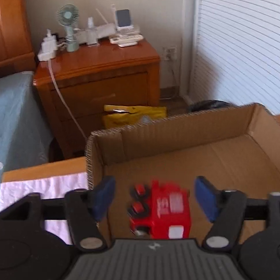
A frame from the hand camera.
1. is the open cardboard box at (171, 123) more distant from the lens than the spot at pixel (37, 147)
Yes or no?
no
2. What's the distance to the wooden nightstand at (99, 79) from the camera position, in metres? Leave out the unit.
0.745
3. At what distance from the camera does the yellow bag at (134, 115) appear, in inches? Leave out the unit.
33.6
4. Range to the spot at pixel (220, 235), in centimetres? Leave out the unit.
6.3
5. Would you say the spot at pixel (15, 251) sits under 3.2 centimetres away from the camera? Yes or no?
no
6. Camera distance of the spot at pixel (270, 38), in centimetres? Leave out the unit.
57.0
